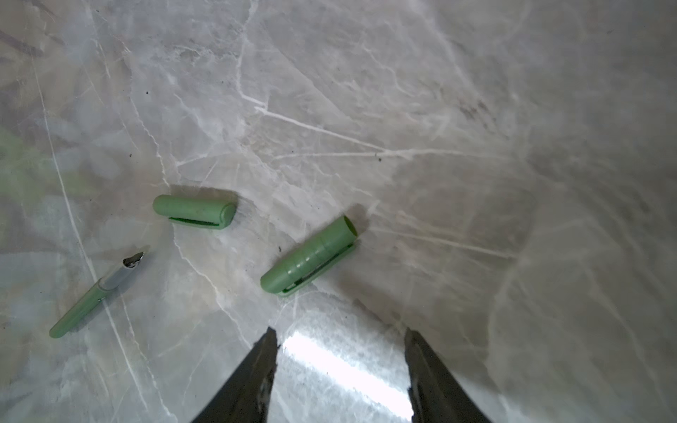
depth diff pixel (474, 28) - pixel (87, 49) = -0.10 m.
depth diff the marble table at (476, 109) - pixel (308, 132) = -0.03 m.
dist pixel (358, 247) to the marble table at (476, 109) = 0.08 m.
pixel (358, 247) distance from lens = 0.12 m.
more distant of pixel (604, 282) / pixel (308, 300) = Pixel (308, 300).
